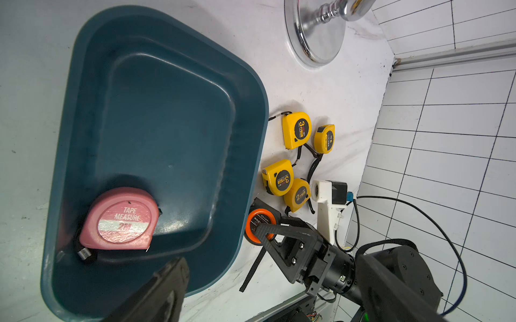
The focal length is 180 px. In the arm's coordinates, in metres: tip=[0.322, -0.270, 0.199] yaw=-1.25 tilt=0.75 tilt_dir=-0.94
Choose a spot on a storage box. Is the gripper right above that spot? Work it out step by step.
Storage box: pixel (167, 111)
Where the gripper would land: (170, 176)
Offset right in the picture: about 0.005 m
Offset up in the picture: about 0.072 m
Picture right, in the arm's axes = (cos(yaw), sin(yaw)) = (cos(-1.25), sin(-1.25)) = (0.315, -0.949)
Picture up, in the arm's axes = (-sin(yaw), cos(yaw)) = (0.949, 0.315)
Move = offset right * picture right + offset up * picture up = 0.005 * (0.315, -0.949) + 0.072 * (0.949, 0.315) = (0.070, 0.018) m
New position = tip + move = (0.322, -0.270) + (0.070, 0.018) = (0.392, -0.252) m
Length of the move = sqrt(0.070^2 + 0.018^2) = 0.072 m
Lined up (within 0.02 m)? 0.072 >= 0.02, so no
